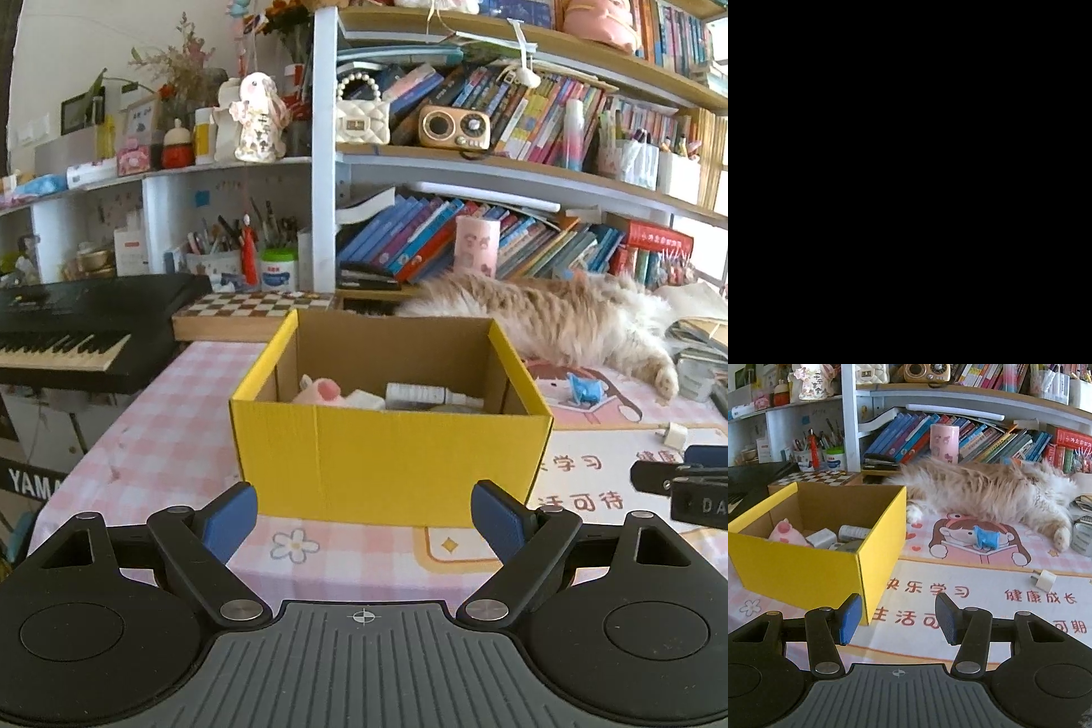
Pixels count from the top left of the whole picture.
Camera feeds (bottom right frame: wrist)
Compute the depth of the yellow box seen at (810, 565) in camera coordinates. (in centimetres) Approximately 25.4 cm.
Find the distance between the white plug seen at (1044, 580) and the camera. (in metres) About 0.346 m from the camera.
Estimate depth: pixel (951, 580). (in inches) Approximately 14.9 in.
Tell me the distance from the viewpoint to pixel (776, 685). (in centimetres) I'd say 4.4 cm.
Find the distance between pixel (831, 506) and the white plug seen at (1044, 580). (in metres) Just about 0.415 m.
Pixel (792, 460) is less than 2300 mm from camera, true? yes
